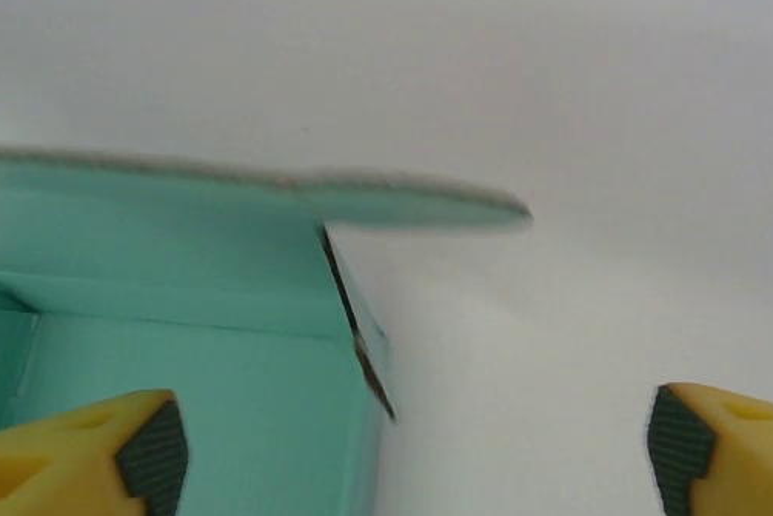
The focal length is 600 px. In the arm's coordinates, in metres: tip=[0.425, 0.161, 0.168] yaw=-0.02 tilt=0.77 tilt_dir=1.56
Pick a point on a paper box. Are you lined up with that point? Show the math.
Paper box: at (136, 311)
Going straight down, the gripper lands at: (423, 399)
Offset right in the image ≈ -0.113 m
Offset up in the image ≈ 0.033 m
Image right, in the arm's axes = (cos(yaw), sin(yaw)) = (cos(-0.02), sin(-0.02)) = (1.000, -0.020)
Image up, in the arm's axes = (-sin(yaw), cos(yaw)) = (0.020, 1.000)
Move = offset right × image right + offset up × image up = -0.113 × (1.000, -0.020) + 0.033 × (0.020, 1.000) = (-0.112, 0.035) m
Target = tip + move = (0.425, 0.161) + (-0.112, 0.035) = (0.313, 0.196) m
Distance to move = √((-0.112)² + 0.035²) = 0.117 m
Lined up (within 0.02 m)? 0.117 ≥ 0.02, so no
